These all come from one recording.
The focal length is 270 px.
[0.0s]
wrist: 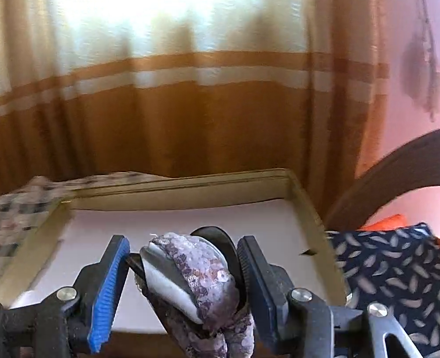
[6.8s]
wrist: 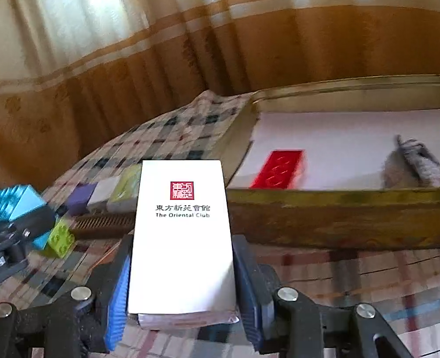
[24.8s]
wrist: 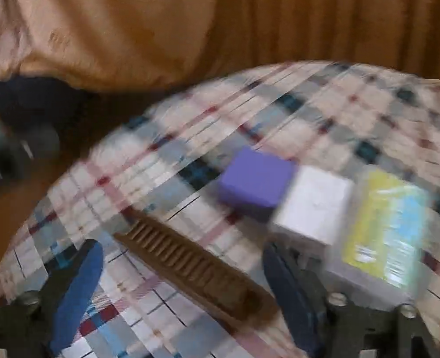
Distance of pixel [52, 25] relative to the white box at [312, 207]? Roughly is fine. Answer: 93 centimetres
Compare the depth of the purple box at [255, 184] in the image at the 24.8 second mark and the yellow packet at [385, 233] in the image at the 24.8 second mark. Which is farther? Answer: The purple box
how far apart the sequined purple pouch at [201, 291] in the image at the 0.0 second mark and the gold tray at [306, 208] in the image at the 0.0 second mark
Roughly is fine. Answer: 19 centimetres
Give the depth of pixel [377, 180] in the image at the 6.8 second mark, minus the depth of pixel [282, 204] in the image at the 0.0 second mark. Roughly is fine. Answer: -11 centimetres
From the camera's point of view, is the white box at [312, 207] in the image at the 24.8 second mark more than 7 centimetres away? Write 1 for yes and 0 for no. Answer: 1
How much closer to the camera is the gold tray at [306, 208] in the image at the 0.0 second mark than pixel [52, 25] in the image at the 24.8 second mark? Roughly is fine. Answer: 39 centimetres
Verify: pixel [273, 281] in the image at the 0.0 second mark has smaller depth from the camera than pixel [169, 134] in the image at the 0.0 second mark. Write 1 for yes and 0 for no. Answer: 1
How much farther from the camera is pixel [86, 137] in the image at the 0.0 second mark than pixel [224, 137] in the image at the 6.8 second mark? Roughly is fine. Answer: 35 centimetres
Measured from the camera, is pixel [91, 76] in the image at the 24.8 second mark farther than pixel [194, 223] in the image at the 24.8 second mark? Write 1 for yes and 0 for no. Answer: 1
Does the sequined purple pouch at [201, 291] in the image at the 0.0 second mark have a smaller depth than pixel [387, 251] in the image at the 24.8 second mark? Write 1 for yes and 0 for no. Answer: 1
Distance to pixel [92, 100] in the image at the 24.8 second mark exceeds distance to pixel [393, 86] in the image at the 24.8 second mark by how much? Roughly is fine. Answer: 70 centimetres
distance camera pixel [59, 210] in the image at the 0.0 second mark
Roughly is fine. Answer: 29 centimetres
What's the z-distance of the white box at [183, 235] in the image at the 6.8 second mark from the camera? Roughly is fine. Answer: 11 centimetres
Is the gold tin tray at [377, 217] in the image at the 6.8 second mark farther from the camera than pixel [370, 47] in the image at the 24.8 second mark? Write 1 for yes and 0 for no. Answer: 0
